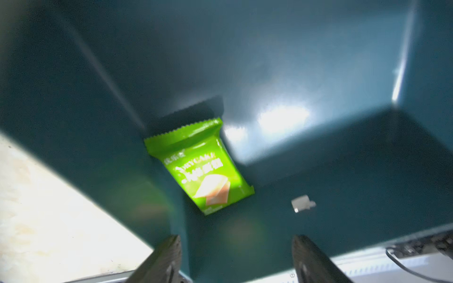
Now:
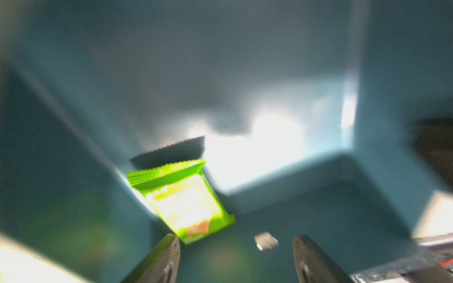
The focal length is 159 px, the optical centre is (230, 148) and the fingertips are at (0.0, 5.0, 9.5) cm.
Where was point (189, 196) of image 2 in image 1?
[207, 163]
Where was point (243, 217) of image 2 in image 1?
[262, 188]
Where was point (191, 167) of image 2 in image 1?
[208, 129]
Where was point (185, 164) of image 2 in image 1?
[201, 125]
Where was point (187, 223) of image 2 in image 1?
[206, 193]
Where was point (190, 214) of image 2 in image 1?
[209, 183]
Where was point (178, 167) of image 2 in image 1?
[194, 129]
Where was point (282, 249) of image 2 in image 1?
[318, 214]
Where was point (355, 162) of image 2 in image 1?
[406, 118]
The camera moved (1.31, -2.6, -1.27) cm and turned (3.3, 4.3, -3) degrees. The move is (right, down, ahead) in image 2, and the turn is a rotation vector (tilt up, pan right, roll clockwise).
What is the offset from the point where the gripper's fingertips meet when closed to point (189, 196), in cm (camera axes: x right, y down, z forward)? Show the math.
In image 1: (207, 163)
Lens distortion: small
Without the rotation = (207, 163) rotated by (-3.3, -4.3, 3) degrees = (193, 171)
Disparity in y = 171 − 196 = -25 px
Pixels from centre = 171 − 148 = 23 px
Depth = (focal length × move down − pixels from centre × move ahead) ÷ disparity = (159 × (-2.6) − 23 × (-1.27)) ÷ (-25) = (-413.4 − (-29.21)) ÷ (-25) = -384.19 ÷ (-25) = 15.4 cm
Right of the camera ≈ -4.0 cm
Down from the camera ≈ 4.4 cm
Offset = (right, down, depth) − fingertips = (-4.0, 4.4, 15.4) − (0.0, 5.0, 9.5) = (-4.0, -0.6, 5.9) cm
Between the fingers? no
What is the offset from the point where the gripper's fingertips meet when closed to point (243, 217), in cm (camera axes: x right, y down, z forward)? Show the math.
In image 1: (262, 188)
Lens distortion: small, but non-square pixels can throw off triangulation
Depth ≈ 18.0 cm
Right of the camera ≈ 1.4 cm
Down from the camera ≈ 7.3 cm
Offset = (right, down, depth) − fingertips = (1.4, 7.3, 18.0) − (0.0, 5.0, 9.5) = (1.4, 2.3, 8.5) cm
Between the fingers? no
